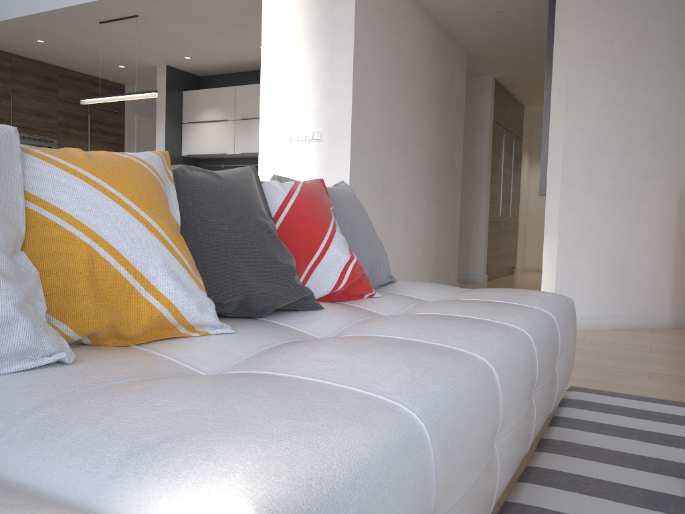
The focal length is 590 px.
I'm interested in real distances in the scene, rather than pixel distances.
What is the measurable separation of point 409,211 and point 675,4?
7.81ft

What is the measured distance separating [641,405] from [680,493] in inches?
32.3

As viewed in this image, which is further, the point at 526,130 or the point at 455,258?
the point at 526,130

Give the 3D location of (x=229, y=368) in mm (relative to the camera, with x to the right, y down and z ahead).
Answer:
(-204, 201, 1071)

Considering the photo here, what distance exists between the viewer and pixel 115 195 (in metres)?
1.16

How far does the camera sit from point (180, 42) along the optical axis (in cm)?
617

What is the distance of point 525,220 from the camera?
933 cm

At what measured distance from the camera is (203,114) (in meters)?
7.21

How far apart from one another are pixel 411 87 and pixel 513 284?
335cm

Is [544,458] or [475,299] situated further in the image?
[475,299]

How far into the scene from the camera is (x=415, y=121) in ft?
16.3

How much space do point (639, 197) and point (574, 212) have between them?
54 centimetres

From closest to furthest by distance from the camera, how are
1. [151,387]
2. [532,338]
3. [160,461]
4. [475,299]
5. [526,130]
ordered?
[160,461], [151,387], [532,338], [475,299], [526,130]

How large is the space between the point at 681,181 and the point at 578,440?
3.08 metres

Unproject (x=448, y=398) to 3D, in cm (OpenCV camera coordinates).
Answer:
(17, 23, 97)

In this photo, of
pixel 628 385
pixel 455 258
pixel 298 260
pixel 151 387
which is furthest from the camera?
pixel 455 258

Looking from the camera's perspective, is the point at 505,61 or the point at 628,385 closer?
the point at 628,385

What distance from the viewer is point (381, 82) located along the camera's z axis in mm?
4342

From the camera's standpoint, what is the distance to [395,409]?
0.85 m

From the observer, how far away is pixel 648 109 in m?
4.09

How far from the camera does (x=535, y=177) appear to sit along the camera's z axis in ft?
31.0

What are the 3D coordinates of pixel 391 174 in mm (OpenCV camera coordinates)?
(381, -640, 4596)

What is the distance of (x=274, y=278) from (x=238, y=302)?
118mm
